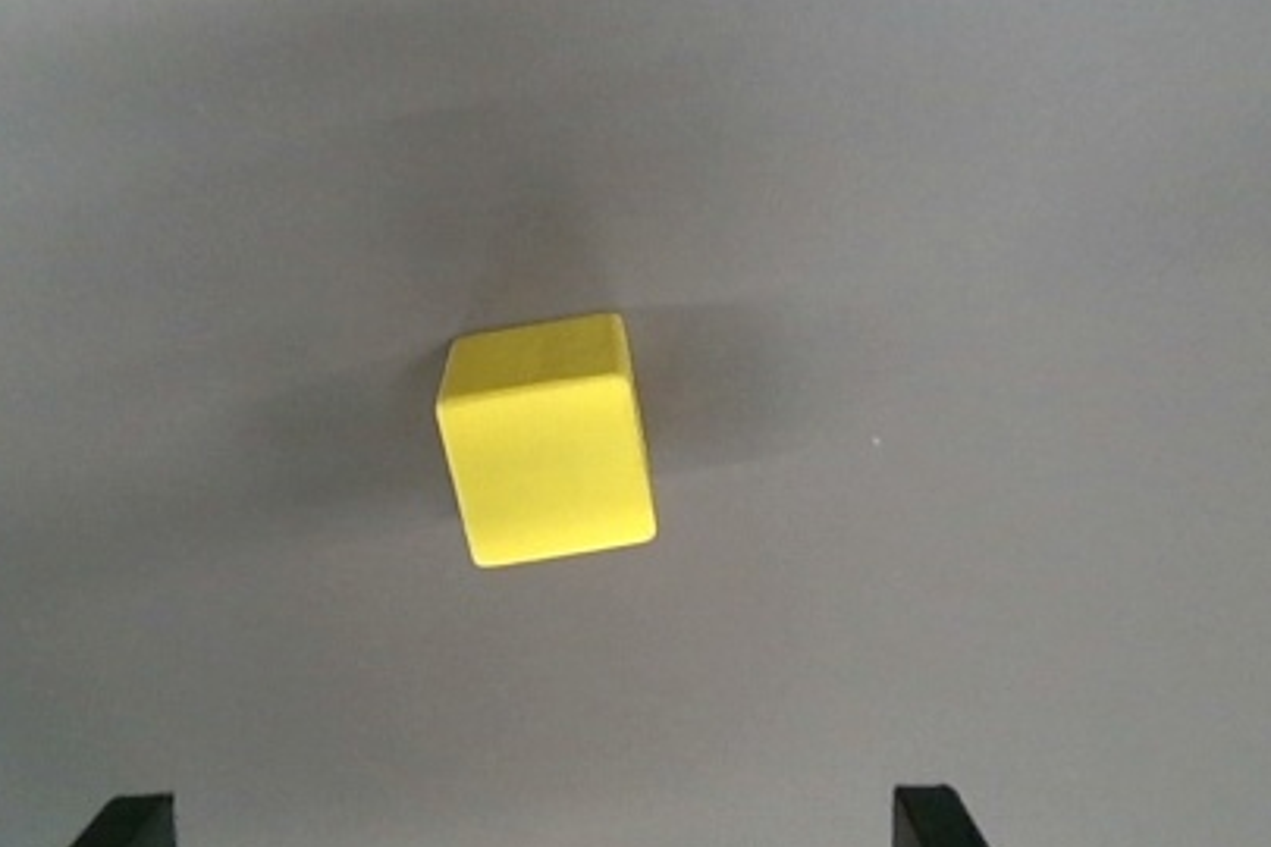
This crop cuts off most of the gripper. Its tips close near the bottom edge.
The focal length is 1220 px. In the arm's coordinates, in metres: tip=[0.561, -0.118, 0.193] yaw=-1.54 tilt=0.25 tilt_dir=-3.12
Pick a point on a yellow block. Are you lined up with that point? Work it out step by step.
Yellow block: at (541, 428)
Going straight down, the gripper lands at: (568, 382)
Offset right in the image ~ -0.007 m
Offset up in the image ~ -0.011 m
Image right, in the arm's axes = (cos(yaw), sin(yaw)) = (cos(-1.54), sin(-1.54)) = (0.031, -1.000)
Image up, in the arm's axes = (-sin(yaw), cos(yaw)) = (1.000, 0.031)
Move = offset right * image right + offset up * image up = -0.007 * (0.031, -1.000) + (-0.011) * (1.000, 0.031) = (-0.011, 0.007) m
New position = tip + move = (0.561, -0.118) + (-0.011, 0.007) = (0.550, -0.111) m
Length of the move = sqrt((-0.011)**2 + 0.007**2) = 0.013 m
Lined up (within 0.02 m)? 0.013 < 0.02, so yes
